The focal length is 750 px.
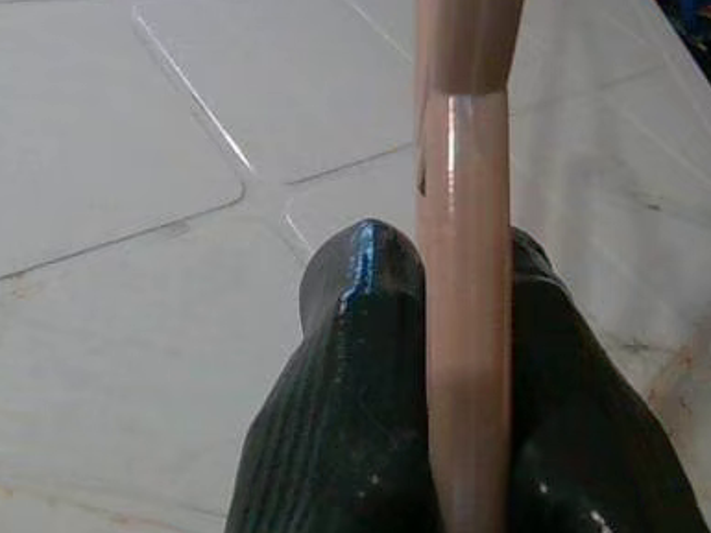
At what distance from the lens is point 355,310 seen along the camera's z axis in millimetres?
71

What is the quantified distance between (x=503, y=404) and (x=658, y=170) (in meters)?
0.29

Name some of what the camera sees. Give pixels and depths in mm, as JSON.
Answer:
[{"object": "pink bar", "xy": [464, 231], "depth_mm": 63}]

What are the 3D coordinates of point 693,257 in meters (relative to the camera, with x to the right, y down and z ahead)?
(0.129, -0.003, 0.283)

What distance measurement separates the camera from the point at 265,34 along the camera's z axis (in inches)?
10.92

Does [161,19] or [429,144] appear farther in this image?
[161,19]

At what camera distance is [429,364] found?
63 mm

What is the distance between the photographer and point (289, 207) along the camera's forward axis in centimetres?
21.3

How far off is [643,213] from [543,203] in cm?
5.2

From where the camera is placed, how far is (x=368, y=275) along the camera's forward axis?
7.7 centimetres

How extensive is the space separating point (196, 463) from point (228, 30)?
175 millimetres

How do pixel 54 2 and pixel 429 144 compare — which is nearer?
pixel 429 144

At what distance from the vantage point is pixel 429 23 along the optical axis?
66 millimetres

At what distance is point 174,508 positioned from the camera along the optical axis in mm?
139

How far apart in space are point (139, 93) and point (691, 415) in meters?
0.19

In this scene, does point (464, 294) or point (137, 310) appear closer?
point (464, 294)

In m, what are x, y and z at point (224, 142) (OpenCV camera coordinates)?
(-0.039, -0.037, 0.221)

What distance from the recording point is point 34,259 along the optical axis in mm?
165
